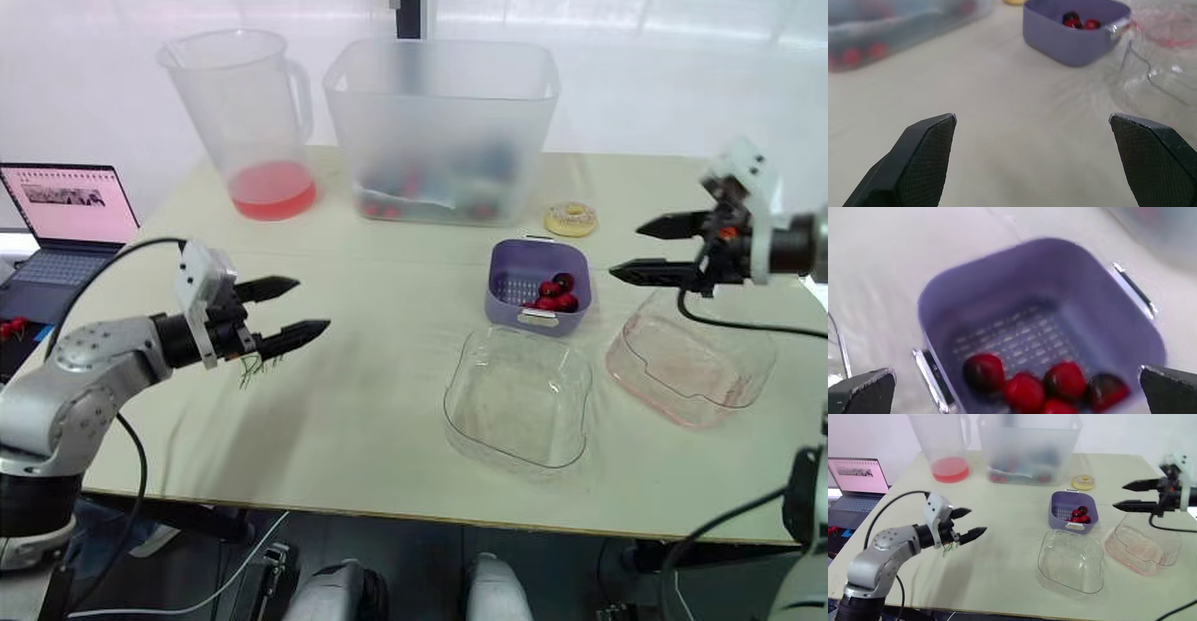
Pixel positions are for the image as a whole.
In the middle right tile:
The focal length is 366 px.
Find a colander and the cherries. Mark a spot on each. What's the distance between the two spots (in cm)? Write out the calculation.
Colander: at (1050, 274), depth ≈ 31.6 cm
Cherries: at (1036, 395), depth ≈ 26.4 cm
Offset across the image ≈ 10.1 cm
Depth offset = 31.6 - 26.4 = 5.2 cm
Total distance = √(offset across the image² + depth offset²) = √(10.1² + 5.2²) = 11.4 cm
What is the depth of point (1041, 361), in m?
0.298
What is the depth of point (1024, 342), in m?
0.306
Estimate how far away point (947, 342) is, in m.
0.301
